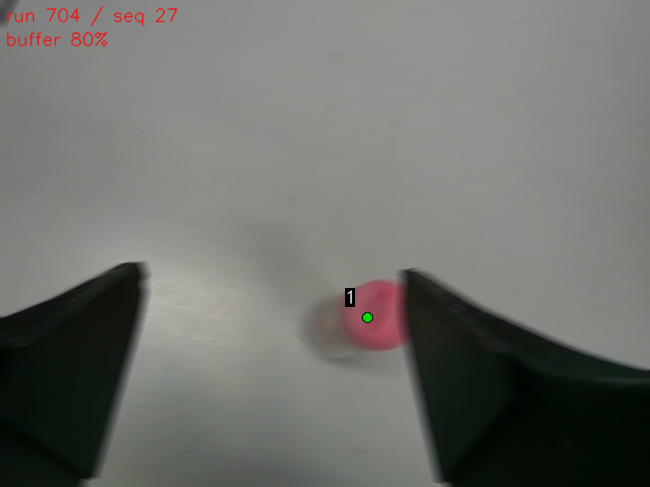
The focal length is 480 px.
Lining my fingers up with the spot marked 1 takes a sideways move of 0.051 m right.
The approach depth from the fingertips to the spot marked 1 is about 0.050 m.
